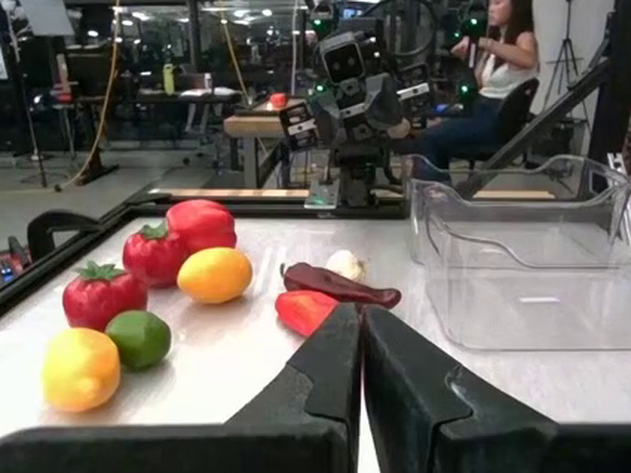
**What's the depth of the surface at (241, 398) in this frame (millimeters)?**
~361 millimeters

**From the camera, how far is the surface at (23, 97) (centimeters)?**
~430.8 centimeters

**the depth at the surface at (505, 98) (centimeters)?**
~232.2 centimeters

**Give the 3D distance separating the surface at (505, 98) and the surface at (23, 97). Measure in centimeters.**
~410.7 centimeters

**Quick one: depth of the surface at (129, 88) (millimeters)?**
~4284 millimeters

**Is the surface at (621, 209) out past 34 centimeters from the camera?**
yes

